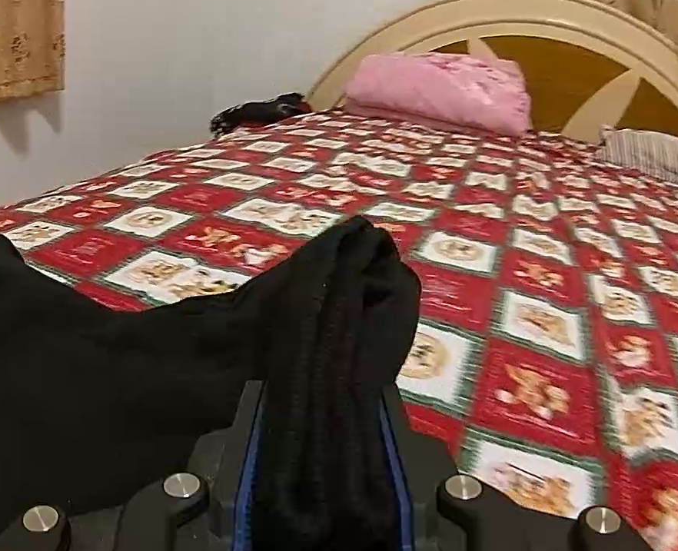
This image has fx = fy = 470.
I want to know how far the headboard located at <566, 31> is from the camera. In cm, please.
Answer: 135.7
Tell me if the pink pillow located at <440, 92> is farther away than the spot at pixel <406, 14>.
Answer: No
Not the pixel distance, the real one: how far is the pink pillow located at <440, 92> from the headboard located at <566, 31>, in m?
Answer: 0.604
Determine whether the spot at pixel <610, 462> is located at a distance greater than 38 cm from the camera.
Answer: No
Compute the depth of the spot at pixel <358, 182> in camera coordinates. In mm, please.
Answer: 738
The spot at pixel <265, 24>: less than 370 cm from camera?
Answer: Yes
